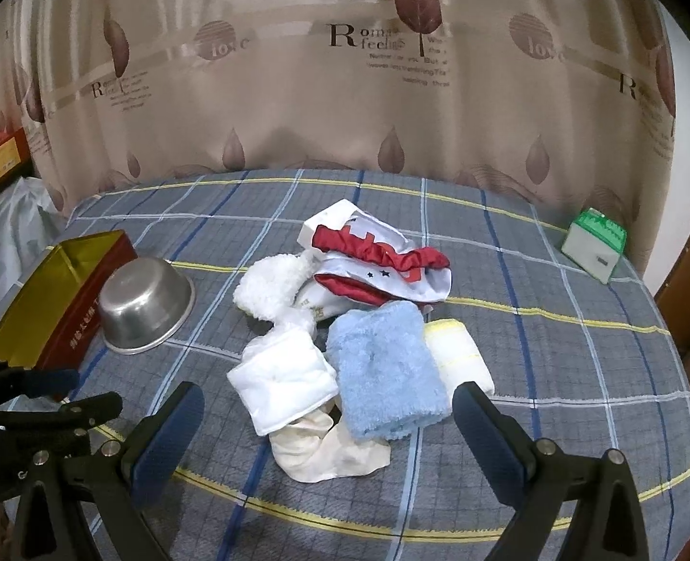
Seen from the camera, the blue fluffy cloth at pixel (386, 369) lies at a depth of 16.9 cm.
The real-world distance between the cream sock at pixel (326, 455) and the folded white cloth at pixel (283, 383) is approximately 5.4 cm.
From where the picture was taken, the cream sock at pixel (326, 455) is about 16.0 cm away.
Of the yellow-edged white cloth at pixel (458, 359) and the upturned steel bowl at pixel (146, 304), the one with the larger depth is the upturned steel bowl.
